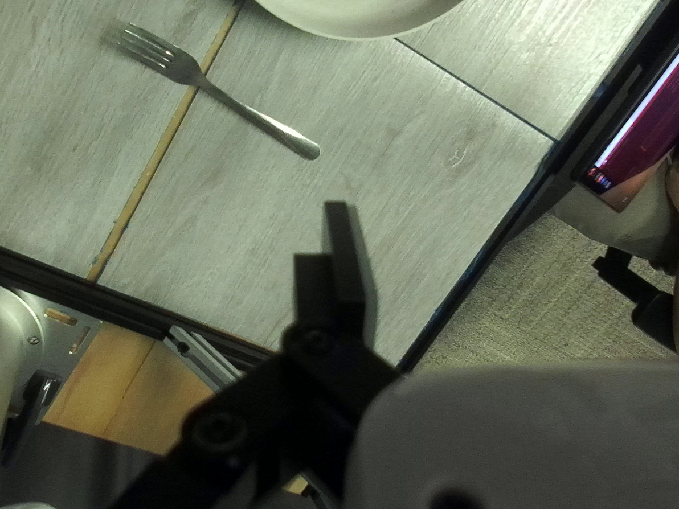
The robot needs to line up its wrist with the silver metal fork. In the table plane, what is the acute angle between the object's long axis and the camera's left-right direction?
35 degrees
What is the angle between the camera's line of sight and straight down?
31 degrees
